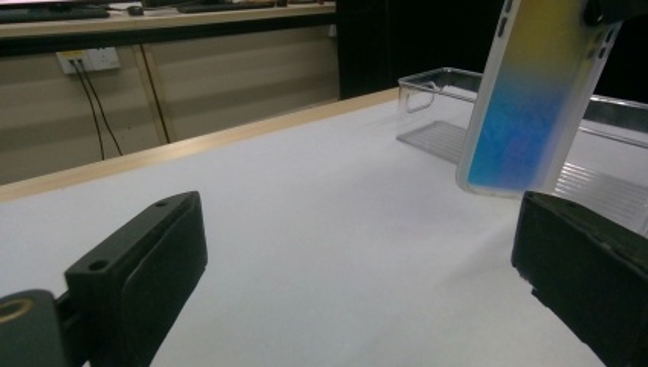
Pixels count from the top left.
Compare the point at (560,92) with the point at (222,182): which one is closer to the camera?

Looks like the point at (560,92).

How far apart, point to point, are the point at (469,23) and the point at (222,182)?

It's about 107.9 cm.

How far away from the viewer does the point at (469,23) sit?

It's roughly 108.0 cm from the lens.

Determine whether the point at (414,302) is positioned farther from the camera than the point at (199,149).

No

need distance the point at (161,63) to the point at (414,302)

It comes to 141.7 cm.

